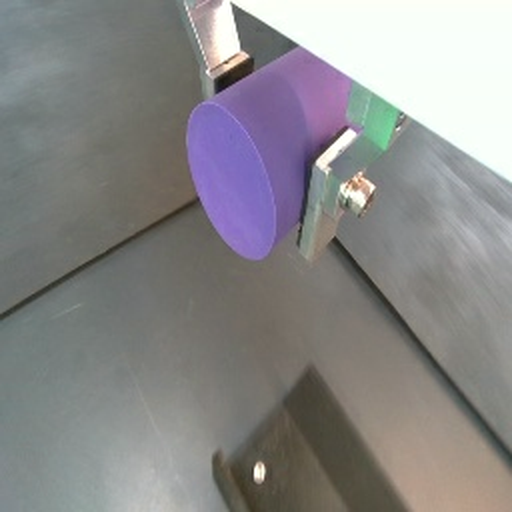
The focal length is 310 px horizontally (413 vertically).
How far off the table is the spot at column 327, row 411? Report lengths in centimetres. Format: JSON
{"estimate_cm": 3}
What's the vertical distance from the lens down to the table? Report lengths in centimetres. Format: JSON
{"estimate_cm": 30}
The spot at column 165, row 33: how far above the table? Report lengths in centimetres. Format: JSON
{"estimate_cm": 11}
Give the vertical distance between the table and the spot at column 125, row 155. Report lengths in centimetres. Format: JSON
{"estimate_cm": 6}
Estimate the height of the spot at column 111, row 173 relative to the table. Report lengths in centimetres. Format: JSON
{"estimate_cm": 5}
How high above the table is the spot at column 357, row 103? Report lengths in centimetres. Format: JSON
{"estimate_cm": 24}
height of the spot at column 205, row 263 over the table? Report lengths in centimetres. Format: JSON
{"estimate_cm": 0}
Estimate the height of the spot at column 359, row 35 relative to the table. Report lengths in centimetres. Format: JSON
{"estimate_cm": 26}
